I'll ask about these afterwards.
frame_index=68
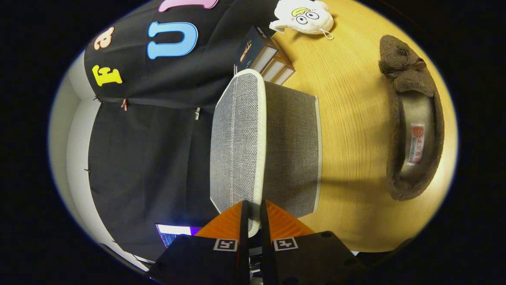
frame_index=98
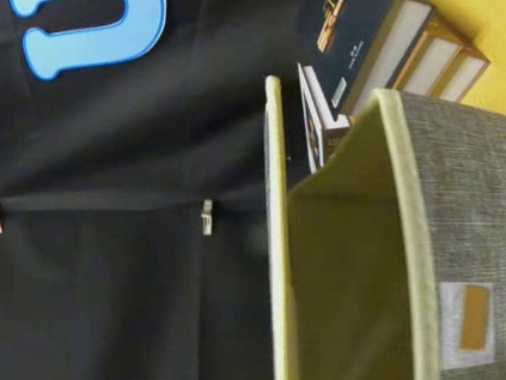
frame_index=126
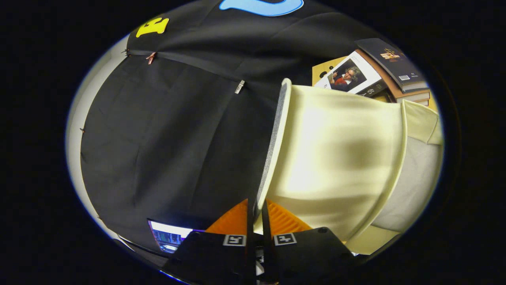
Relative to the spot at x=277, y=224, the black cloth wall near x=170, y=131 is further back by 49.1 centimetres.
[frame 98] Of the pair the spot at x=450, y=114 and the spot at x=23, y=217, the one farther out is the spot at x=23, y=217.
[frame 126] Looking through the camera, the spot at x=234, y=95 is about 74.7 centimetres away.
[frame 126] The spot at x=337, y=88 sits 32.1 centimetres from the camera.
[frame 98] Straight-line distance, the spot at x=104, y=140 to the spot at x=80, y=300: 50.1 centimetres.
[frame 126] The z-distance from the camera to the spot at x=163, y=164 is 55.7 centimetres.
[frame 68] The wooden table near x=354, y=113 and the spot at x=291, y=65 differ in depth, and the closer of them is the wooden table near x=354, y=113.
